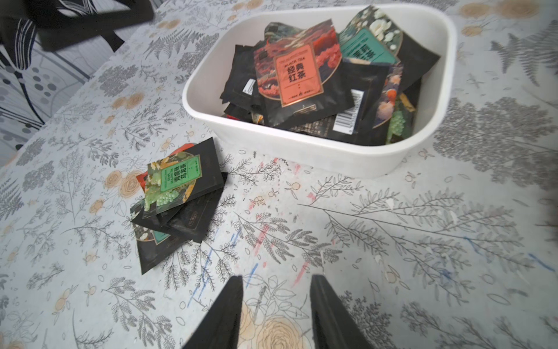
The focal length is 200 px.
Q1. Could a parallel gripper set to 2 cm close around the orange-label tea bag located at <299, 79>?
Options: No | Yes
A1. No

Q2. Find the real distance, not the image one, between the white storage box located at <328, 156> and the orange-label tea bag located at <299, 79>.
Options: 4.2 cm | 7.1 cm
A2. 7.1 cm

